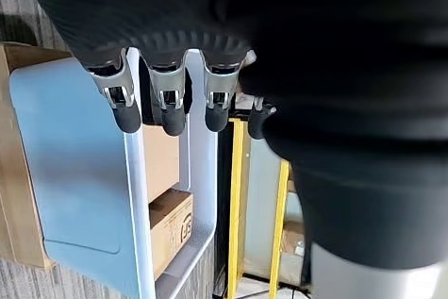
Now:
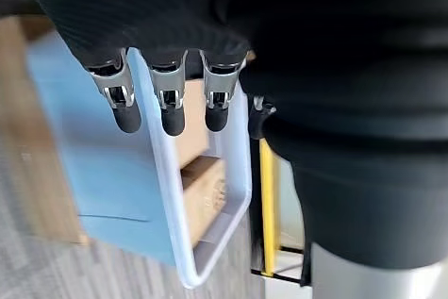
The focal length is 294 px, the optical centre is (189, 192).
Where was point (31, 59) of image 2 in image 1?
[13, 86]
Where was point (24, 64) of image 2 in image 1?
[5, 88]
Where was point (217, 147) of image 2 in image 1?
[187, 181]
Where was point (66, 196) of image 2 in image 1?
[33, 218]
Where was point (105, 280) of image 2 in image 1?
out of view
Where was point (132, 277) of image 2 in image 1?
out of view
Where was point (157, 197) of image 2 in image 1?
[126, 229]
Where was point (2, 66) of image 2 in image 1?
out of view
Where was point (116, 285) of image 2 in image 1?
out of view
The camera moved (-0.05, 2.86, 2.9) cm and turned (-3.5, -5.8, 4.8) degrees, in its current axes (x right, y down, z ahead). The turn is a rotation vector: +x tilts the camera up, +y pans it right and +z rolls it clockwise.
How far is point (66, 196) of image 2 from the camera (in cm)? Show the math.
Match in image 1: (33, 218)
Lens distortion: small
Without the rotation = (33, 218) rotated by (3.5, 5.8, -4.8) degrees = (72, 210)
Shift in y = 210 - 196 = 14 px
Pixels from centre = 210 - 192 = 18 px
Depth = (focal length * move down - pixels from centre * move ahead) / shift = (294 * 2.86 - 18 * 2.9) / 14 = (840.84 - 52.2) / 14 = 788.64 / 14 = 56.3 cm
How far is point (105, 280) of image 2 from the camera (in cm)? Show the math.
Match in image 1: out of view, so can't triangulate
Depth: about 87.9 cm
